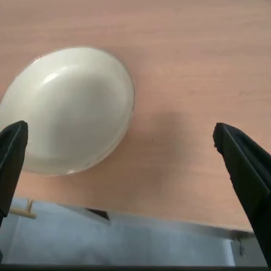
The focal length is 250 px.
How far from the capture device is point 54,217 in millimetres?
1008

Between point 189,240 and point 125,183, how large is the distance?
0.79 meters

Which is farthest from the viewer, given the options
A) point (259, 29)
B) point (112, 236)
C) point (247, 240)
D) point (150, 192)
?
point (112, 236)

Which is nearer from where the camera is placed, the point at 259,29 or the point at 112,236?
the point at 259,29

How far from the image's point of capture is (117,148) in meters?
0.24

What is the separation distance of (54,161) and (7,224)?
0.91 metres

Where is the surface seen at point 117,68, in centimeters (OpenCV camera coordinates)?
(-2.0, -7.1, 26.1)

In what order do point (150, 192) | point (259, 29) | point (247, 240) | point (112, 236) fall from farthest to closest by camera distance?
point (112, 236) → point (247, 240) → point (259, 29) → point (150, 192)

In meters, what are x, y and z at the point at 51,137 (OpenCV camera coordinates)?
(-0.088, 0.002, 0.250)

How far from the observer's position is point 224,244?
0.89m

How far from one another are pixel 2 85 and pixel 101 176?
0.18 m

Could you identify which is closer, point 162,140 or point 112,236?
point 162,140

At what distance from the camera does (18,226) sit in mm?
1011

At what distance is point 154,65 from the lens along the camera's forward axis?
0.28m

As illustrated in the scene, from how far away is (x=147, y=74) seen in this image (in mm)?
276

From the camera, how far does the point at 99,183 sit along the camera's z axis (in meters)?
0.23

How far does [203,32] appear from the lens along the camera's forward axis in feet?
0.97

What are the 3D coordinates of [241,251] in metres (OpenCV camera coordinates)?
(0.267, 0.294, 0.665)

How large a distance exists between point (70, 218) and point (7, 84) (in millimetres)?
820

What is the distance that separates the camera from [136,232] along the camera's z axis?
944 millimetres

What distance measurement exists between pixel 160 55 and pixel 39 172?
184 millimetres

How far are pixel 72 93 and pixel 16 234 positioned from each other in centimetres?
96.8

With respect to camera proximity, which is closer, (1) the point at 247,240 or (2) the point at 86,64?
(2) the point at 86,64
